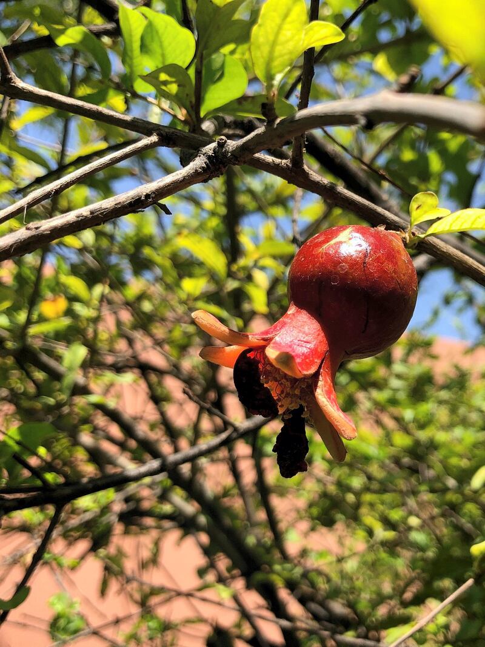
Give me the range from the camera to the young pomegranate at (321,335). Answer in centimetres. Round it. 21 centimetres
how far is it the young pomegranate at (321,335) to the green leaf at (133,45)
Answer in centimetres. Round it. 10 centimetres
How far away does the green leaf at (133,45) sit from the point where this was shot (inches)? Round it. 9 inches
